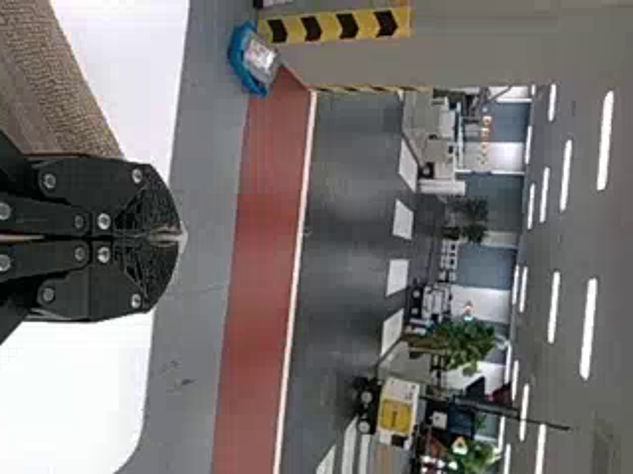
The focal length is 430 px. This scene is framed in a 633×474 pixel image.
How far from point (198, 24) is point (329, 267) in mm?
2460

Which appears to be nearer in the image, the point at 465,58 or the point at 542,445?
the point at 465,58

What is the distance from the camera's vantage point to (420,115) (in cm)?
672.4

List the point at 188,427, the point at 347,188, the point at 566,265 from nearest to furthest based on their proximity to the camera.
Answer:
the point at 188,427, the point at 347,188, the point at 566,265

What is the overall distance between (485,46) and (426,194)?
792.2 cm

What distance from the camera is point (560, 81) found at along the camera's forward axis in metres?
2.374

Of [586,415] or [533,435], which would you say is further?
[533,435]

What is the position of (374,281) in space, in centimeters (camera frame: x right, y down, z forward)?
(77.1, 58.6, 567.0)

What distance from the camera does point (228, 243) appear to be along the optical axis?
2.218 metres

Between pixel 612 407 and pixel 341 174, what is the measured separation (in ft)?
12.220

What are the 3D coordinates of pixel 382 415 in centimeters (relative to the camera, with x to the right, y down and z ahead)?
(80.0, 215.8, 516.0)

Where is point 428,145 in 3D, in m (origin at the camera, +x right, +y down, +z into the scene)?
(2.193, -1.807, 8.381)

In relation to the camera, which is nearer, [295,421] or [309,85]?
[309,85]

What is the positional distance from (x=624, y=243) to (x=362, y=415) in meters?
3.630

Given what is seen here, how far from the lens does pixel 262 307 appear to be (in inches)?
105.80

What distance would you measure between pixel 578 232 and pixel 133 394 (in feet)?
24.371

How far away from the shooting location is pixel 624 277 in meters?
4.415

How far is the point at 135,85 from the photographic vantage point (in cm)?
46.6

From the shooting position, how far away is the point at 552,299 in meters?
7.824

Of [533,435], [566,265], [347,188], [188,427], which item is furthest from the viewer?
[533,435]

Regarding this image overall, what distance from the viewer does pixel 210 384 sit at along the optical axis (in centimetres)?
217.4

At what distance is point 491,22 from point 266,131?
1.280m

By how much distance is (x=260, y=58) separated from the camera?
2079 mm
